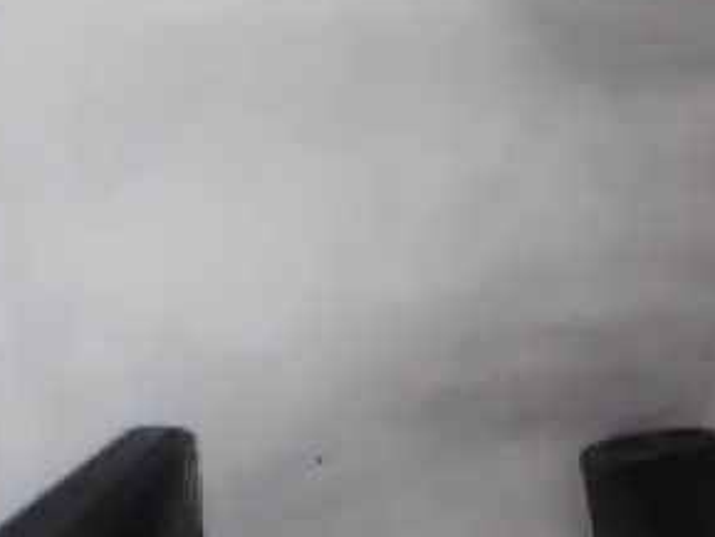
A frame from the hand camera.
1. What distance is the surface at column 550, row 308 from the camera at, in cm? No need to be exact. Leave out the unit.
16
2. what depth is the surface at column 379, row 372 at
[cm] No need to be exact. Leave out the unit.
17
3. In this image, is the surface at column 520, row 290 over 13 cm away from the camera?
Yes
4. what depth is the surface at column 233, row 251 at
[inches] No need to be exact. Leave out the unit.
7
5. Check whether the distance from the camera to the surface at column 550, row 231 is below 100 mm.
No
